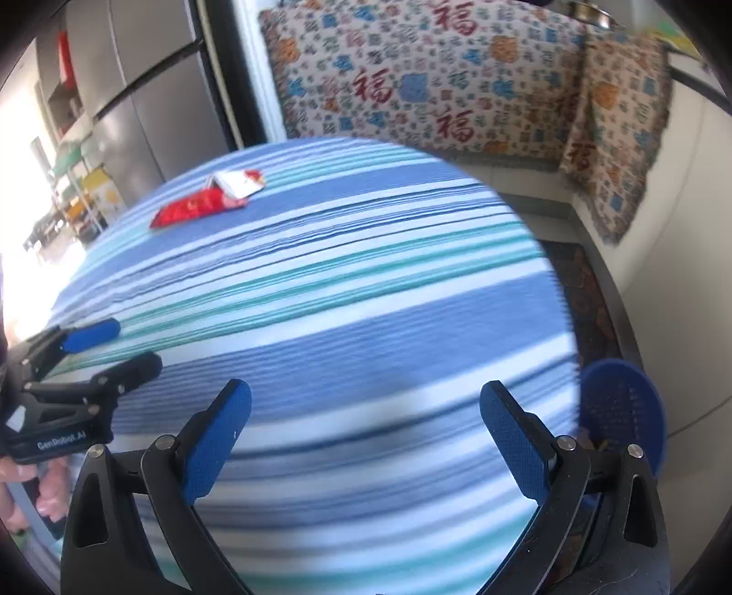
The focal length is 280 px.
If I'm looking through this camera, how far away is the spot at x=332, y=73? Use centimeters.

Roughly 62.2 cm from the viewpoint.

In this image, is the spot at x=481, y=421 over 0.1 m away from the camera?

yep

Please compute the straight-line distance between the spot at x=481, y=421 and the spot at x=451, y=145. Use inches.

The distance is about 34.2 in.

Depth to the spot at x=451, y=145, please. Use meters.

About 0.762 m.

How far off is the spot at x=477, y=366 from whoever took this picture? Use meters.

It's 0.157 m away.

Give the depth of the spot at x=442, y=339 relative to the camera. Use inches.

About 6.7 in from the camera.

